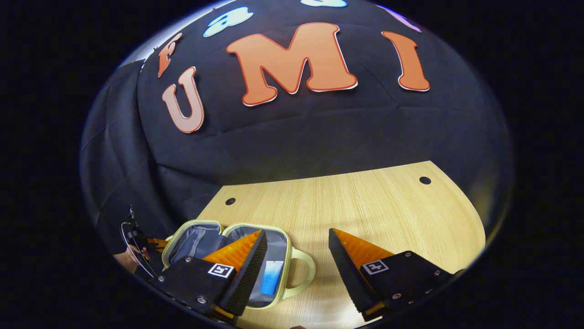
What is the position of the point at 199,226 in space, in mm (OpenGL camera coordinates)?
(-336, -234, -401)

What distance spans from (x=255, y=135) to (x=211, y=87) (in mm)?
261

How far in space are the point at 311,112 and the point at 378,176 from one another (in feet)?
1.242

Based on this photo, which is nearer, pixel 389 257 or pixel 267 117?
pixel 389 257

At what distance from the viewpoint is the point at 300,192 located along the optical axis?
552 mm

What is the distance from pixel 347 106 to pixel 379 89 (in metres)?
0.125

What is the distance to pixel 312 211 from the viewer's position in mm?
459

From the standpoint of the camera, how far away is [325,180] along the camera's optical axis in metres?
0.578

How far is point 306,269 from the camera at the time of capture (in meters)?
0.282

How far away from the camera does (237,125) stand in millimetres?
456

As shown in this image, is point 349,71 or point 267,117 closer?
point 349,71

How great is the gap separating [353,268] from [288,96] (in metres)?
0.443

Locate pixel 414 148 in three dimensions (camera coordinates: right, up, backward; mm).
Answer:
(478, 92, -426)

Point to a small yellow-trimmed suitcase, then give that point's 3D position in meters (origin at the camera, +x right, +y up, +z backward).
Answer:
(219,230), at (-0.235, -0.219, -0.377)

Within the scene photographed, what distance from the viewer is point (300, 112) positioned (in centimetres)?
40.9

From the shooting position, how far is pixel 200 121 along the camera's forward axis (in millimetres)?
445

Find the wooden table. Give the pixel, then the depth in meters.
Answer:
(365, 205), 0.417 meters

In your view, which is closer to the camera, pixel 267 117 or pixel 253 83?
pixel 253 83

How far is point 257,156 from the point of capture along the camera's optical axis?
0.543 meters
